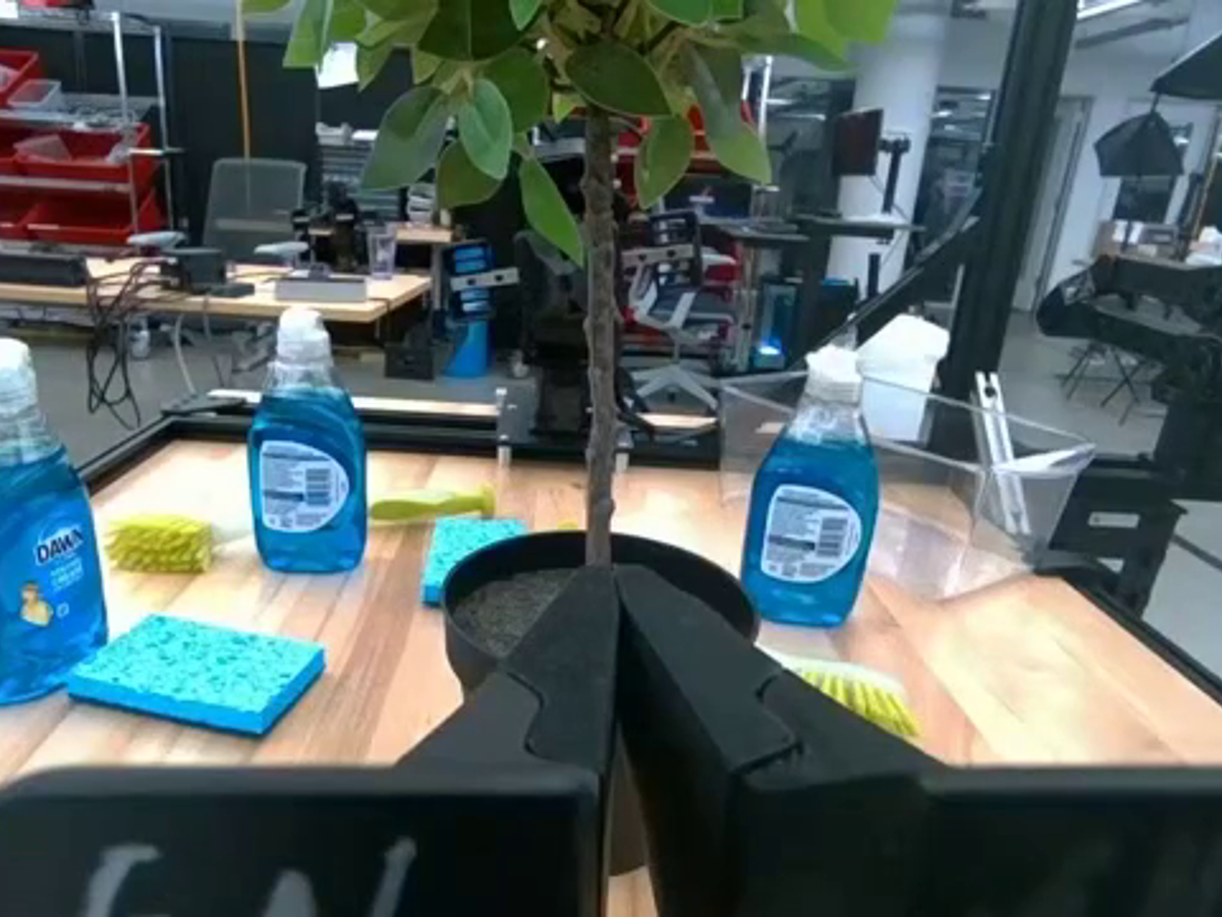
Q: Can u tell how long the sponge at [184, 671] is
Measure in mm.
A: 106 mm
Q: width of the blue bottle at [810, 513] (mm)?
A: 70 mm
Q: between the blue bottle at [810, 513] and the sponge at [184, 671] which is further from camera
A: The blue bottle
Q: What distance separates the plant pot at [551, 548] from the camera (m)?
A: 0.368 m
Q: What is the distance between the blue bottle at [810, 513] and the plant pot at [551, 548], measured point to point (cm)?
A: 19.0 cm
